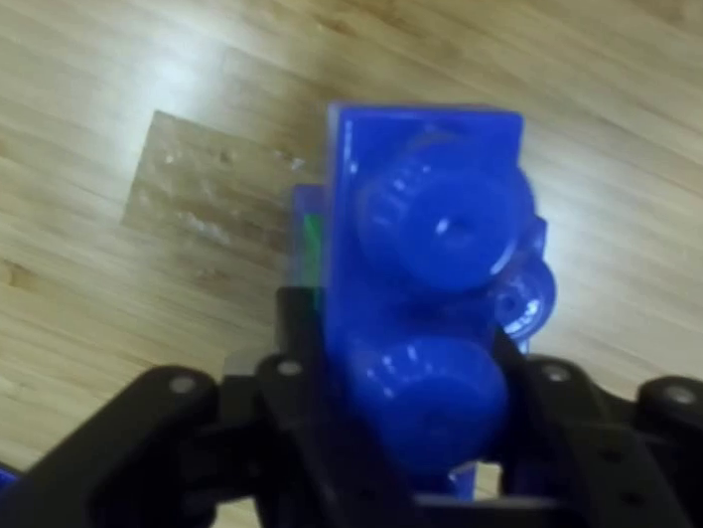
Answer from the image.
distance camera to pixel (x=521, y=65) - 21.6 cm
distance pixel (x=41, y=108) to pixel (x=223, y=24) - 5.9 cm
measured distance pixel (x=18, y=486) to pixel (x=521, y=65) - 17.7 cm
pixel (x=45, y=176) / pixel (x=87, y=310) distance - 4.6 cm
measured depth of pixel (x=41, y=108) - 20.2 cm
pixel (x=54, y=178) distance from viewpoint - 21.0 cm
